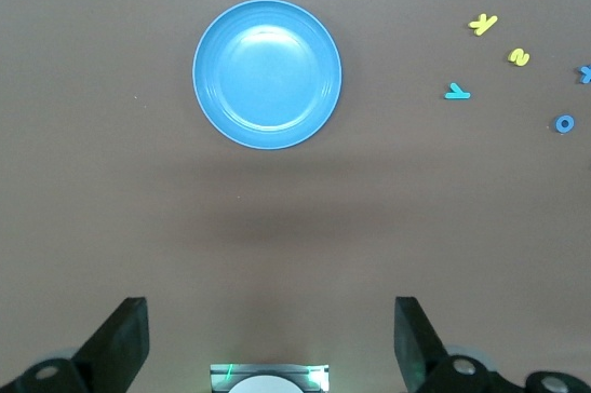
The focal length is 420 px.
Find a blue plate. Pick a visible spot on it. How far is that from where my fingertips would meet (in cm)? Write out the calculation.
Where the fingertips would meet: pixel (273, 306), depth ≈ 16.4 cm
Blue plate: pixel (266, 67), depth ≈ 57.0 cm
Ahead = object depth − fingertip depth = 57.0 − 16.4 = 40.6 cm
Right of the fingertips ≈ -3.5 cm
Down from the fingertips ≈ -17.2 cm
Total distance = √(ahead² + right² + down²) = √(40.6² + (-3.5)² + (-17.2)²) = 44.2 cm
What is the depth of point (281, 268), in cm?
64.2
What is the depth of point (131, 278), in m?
0.65
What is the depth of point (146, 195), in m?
0.62
